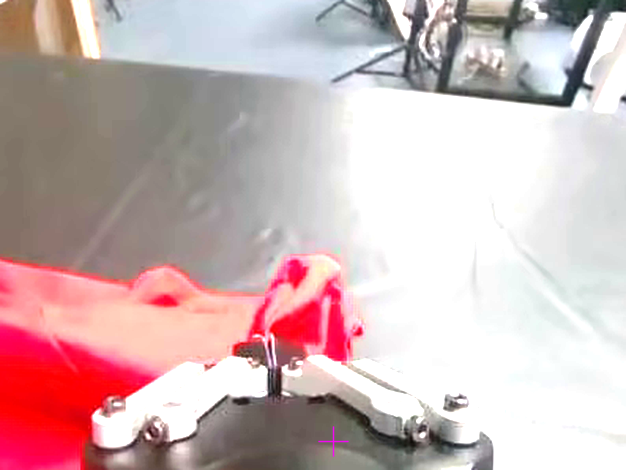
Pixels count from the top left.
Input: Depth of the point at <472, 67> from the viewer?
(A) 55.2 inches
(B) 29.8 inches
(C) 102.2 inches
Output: C
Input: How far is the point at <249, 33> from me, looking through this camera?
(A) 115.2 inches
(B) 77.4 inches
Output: A
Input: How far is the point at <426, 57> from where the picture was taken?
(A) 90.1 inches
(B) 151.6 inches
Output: A
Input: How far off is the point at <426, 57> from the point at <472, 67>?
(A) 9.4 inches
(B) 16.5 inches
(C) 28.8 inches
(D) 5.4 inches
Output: B
